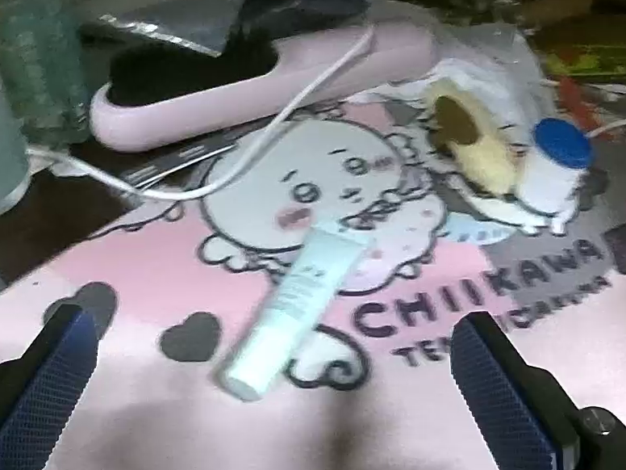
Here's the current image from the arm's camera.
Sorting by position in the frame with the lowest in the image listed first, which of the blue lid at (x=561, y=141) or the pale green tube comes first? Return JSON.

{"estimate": "the pale green tube"}

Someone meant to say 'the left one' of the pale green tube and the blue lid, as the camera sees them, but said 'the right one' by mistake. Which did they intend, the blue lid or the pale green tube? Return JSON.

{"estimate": "the pale green tube"}

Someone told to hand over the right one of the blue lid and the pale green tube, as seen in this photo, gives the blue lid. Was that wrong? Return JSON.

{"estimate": "no"}

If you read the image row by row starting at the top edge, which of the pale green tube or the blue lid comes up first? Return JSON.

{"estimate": "the blue lid"}

